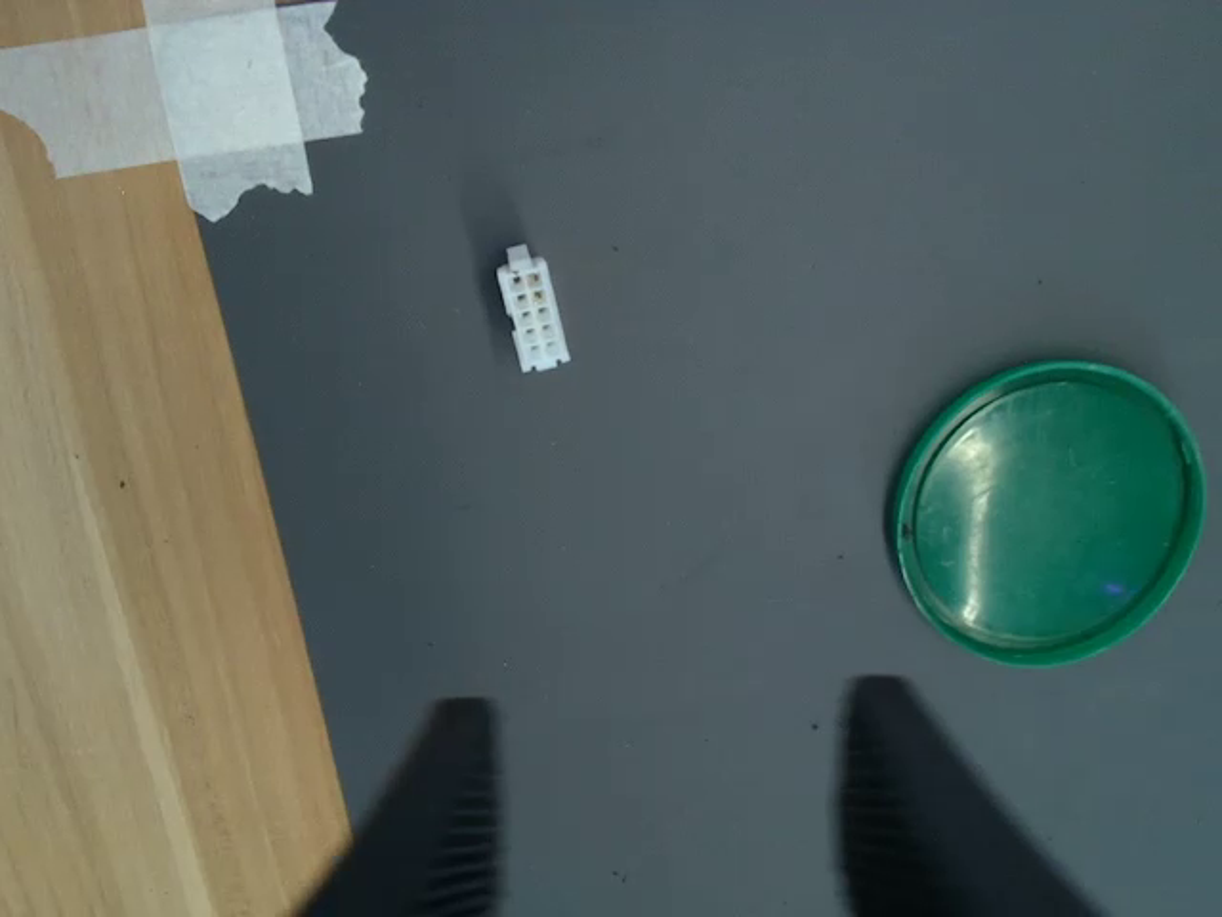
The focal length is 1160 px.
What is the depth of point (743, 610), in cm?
32.6
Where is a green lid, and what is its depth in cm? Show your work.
Location: (1051, 505)
Endpoints: (1050, 363), (1050, 663)
Size in pixels = 663 - 363 = 300 px
Actual size ≈ 8.7 cm
Distance from the camera = focal length × actual size / size in pixels = 1160 × 8.7 / 300 = 33.6 cm
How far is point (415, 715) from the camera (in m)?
0.324
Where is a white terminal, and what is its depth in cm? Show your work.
Location: (527, 295)
Endpoints: (516, 247), (547, 370)
Size in pixels = √((547 - 516)² + (370 - 247)²) = 127 px
Actual size ≈ 3.1 cm
Distance from the camera = focal length × actual size / size in pixels = 1160 × 3.1 / 127 = 28.3 cm
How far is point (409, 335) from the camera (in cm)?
29.5
